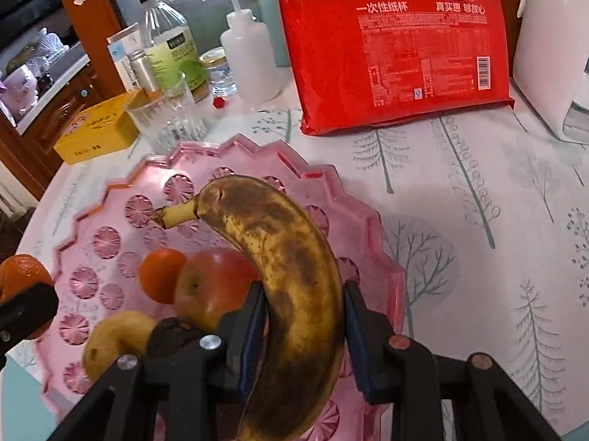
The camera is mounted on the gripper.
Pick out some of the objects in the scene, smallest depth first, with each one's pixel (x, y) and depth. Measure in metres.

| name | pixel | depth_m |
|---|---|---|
| red apple | [214, 282] | 0.155 |
| clear drinking glass | [173, 117] | 0.285 |
| green label plastic bottle | [176, 54] | 0.316 |
| yellow box | [106, 127] | 0.325 |
| small glass jar | [214, 61] | 0.339 |

